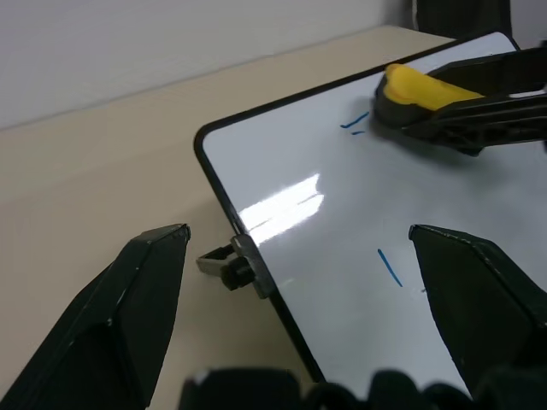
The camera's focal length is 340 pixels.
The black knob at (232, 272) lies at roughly 6.5 in from the camera.
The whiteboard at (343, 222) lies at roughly 7.5 in from the camera.
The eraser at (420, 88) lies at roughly 7.0 in from the camera.
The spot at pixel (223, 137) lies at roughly 7.3 in from the camera.
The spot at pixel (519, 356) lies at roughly 2.4 in from the camera.
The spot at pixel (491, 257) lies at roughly 2.8 in from the camera.
